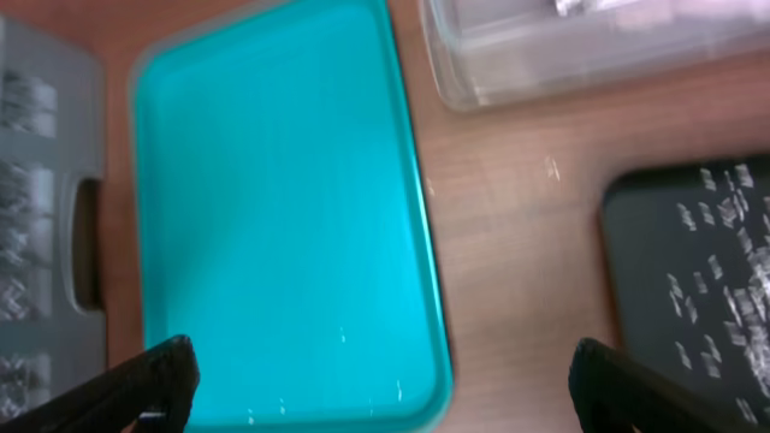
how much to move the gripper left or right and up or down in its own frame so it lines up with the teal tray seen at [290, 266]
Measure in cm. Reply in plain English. Aligning the claw with the teal tray seen at [290, 266] in the gripper's frame takes 8.8 cm left and 12.7 cm down.
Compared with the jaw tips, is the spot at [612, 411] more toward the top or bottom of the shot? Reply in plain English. The spot at [612, 411] is closer to the bottom edge than the jaw tips.
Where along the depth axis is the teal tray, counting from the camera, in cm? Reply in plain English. The teal tray has a depth from the camera of 37.1 cm.
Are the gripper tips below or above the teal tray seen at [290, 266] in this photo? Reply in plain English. In the photo, the gripper tips are below the teal tray seen at [290, 266].
